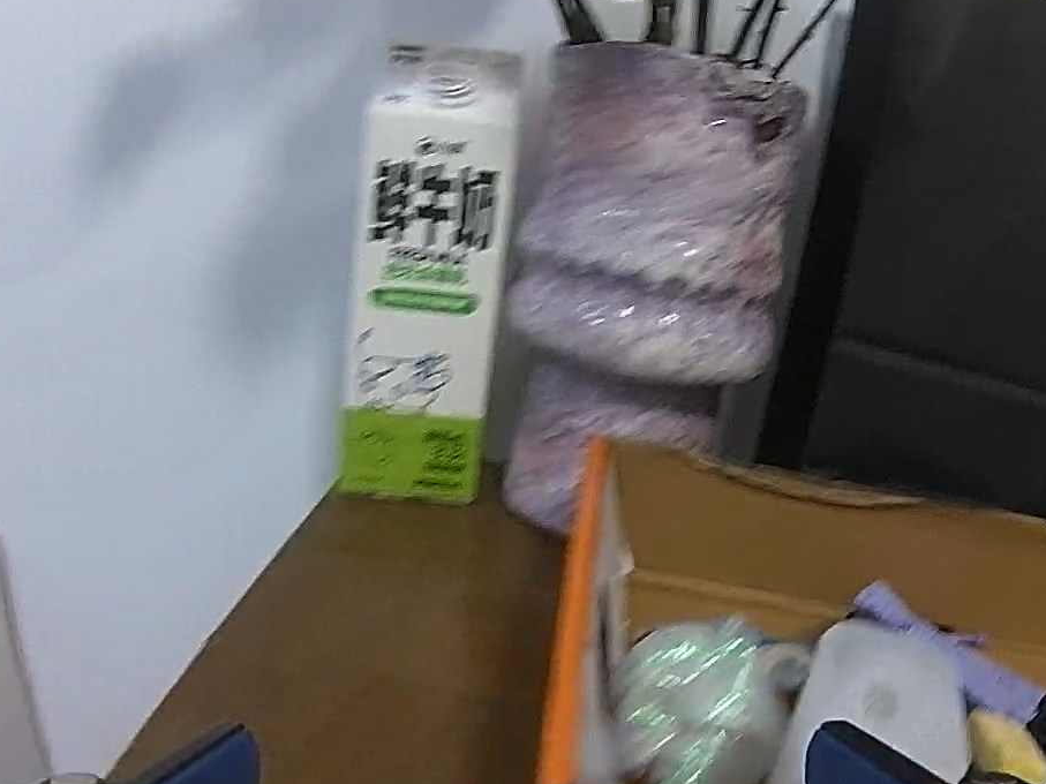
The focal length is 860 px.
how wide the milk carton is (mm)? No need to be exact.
73mm

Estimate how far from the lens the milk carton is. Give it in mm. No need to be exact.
374mm

